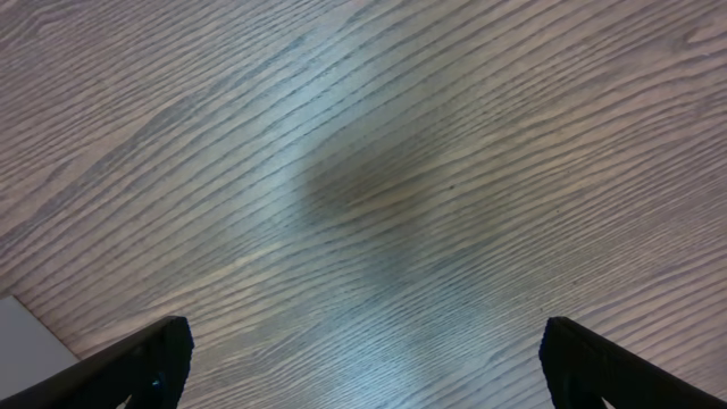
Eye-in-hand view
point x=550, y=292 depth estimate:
11.5 inches.
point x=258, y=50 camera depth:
9.9 inches.
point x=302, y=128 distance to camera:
10.3 inches.
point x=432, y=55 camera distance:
10.0 inches.
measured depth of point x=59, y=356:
10.9 inches.
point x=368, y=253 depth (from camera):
11.1 inches.
